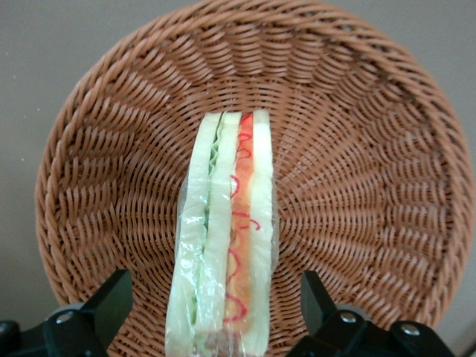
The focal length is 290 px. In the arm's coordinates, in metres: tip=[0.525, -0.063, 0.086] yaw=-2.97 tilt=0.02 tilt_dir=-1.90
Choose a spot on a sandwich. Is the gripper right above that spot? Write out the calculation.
Sandwich: pixel (227, 238)
Spot straight below the gripper: (218, 274)
Gap right in the image ≈ 0.005 m
Gap up in the image ≈ 0.024 m
Image right, in the arm's axes = (cos(yaw), sin(yaw)) = (cos(-2.97), sin(-2.97)) = (-0.985, -0.171)
Image up, in the arm's axes = (-sin(yaw), cos(yaw)) = (0.171, -0.985)
Move = gap right × image right + gap up × image up = 0.005 × (-0.985, -0.171) + 0.024 × (0.171, -0.985) = (-0.001, -0.024) m
Target = tip + move = (0.525, -0.063) + (-0.001, -0.024) = (0.524, -0.087) m
Length of the move = √((-0.001)² + (-0.024)²) = 0.024 m
Lined up (within 0.02 m)? 0.024 ≥ 0.02, so no
